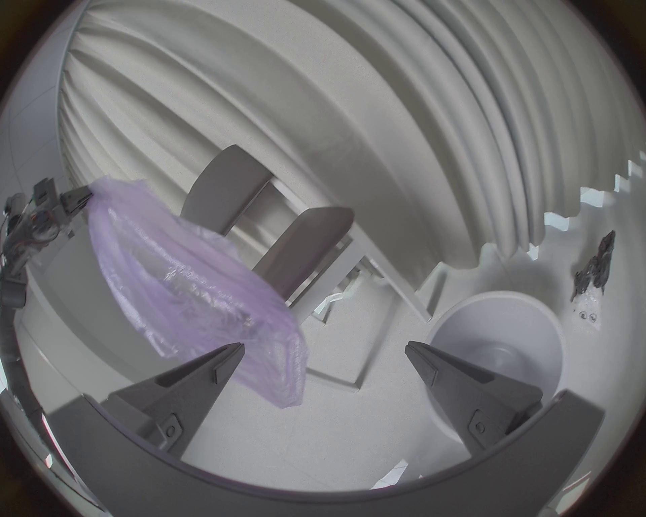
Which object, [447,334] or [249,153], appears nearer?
[447,334]

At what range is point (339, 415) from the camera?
45.9cm

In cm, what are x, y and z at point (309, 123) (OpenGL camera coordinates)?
(-3.0, 28.9, -31.3)

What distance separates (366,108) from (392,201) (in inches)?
9.08

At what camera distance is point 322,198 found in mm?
482

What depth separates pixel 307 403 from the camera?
578 mm

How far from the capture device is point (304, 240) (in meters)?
0.352

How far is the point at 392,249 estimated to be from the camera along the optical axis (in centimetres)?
47.4

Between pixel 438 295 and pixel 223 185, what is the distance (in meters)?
0.807

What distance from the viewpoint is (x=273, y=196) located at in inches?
24.76

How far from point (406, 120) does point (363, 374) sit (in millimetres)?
695

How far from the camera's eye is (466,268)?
1.470ft

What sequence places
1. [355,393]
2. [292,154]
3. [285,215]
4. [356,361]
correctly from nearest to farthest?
[292,154] < [355,393] < [356,361] < [285,215]

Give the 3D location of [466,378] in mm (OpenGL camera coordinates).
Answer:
(53, -44, -45)

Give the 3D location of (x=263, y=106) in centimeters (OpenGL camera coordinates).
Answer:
(-12.3, 31.2, -27.5)

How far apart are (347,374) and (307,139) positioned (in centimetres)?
71.7

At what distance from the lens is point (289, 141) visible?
31.8cm

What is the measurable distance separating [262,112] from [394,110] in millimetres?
258

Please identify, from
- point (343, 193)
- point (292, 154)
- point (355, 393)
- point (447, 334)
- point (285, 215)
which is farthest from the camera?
point (285, 215)

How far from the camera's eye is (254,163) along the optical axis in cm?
50.7

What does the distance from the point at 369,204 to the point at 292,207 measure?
0.355m

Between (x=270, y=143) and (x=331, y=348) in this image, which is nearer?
(x=270, y=143)

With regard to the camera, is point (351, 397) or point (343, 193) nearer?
point (343, 193)
